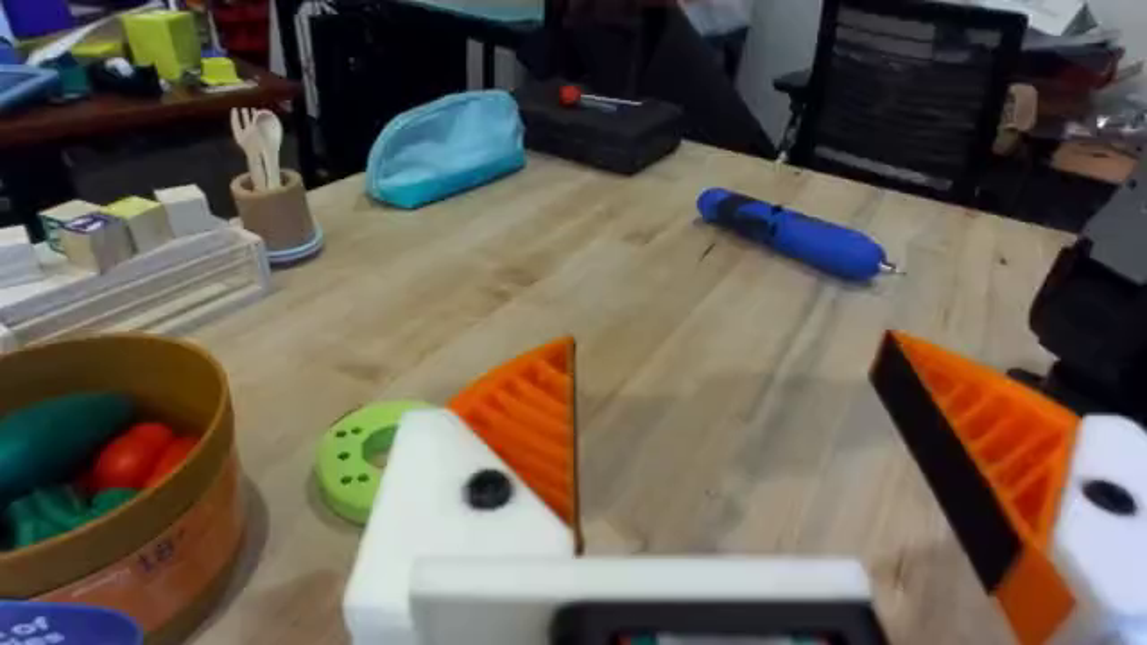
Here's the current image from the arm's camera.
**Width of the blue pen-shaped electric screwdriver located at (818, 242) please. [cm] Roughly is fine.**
About 4 cm, judging by the image.

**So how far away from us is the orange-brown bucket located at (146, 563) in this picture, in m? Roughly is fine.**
Roughly 0.26 m.

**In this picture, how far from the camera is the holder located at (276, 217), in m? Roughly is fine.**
0.57 m or so.

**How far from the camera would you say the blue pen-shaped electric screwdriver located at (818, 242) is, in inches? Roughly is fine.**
It's 25 in away.

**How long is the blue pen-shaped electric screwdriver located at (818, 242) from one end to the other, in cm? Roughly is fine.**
Estimated 21 cm.

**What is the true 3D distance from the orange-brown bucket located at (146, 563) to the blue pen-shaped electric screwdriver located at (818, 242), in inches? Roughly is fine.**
Approximately 23 in.

